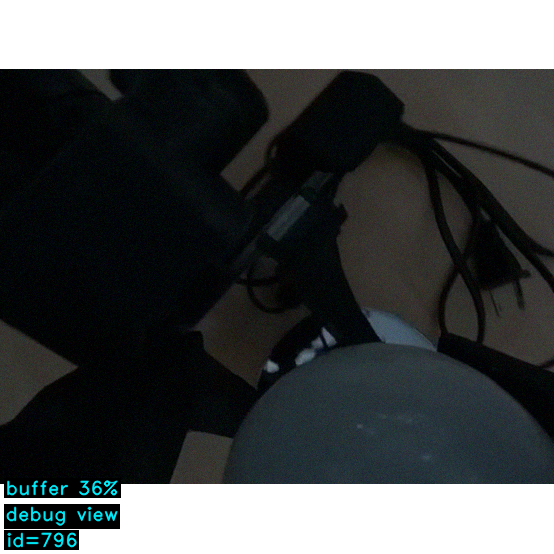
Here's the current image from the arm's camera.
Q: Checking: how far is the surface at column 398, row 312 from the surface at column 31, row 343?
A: roughly 221 millimeters
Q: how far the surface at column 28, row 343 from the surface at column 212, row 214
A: 217 millimeters or so.
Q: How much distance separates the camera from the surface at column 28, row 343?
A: The camera is 229 millimeters from the surface at column 28, row 343.
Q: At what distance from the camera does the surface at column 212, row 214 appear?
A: 71 millimeters from the camera.
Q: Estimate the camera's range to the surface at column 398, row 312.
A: The surface at column 398, row 312 sits about 213 millimeters away.
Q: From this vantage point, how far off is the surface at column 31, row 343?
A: Depth: 229 millimeters.
